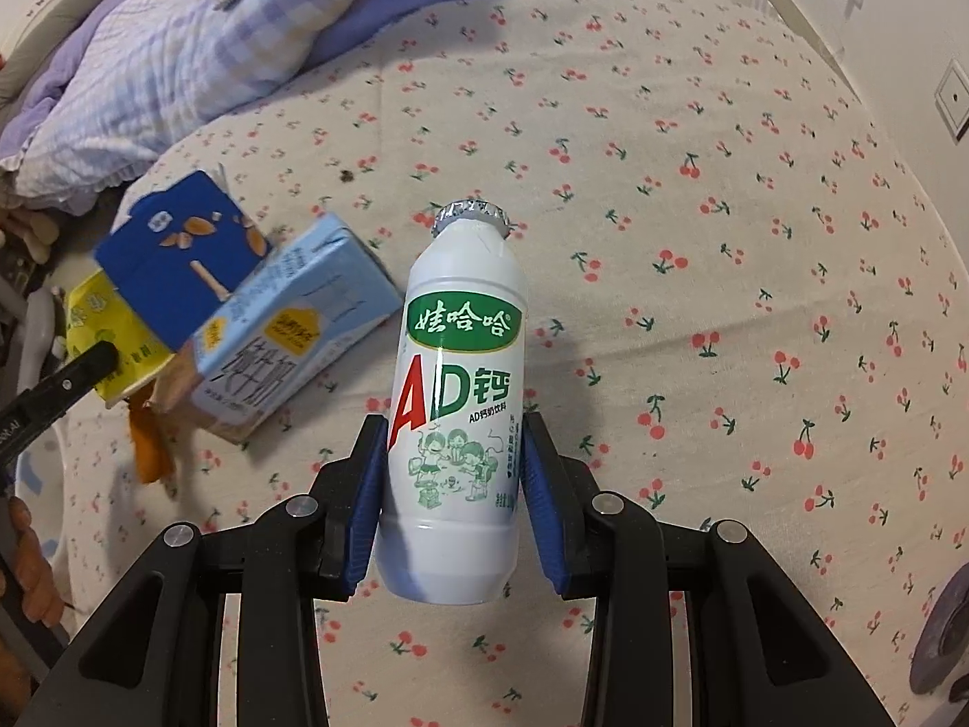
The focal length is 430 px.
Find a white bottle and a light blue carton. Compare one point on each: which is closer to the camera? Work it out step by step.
White bottle: pixel (446, 543), depth ≈ 8.8 cm
Light blue carton: pixel (320, 292), depth ≈ 17.2 cm
Compare the depths: 8.8 < 17.2
Closer to the camera: white bottle
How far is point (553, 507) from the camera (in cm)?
7.8
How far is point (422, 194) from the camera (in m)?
0.237
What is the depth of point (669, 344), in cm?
17.1
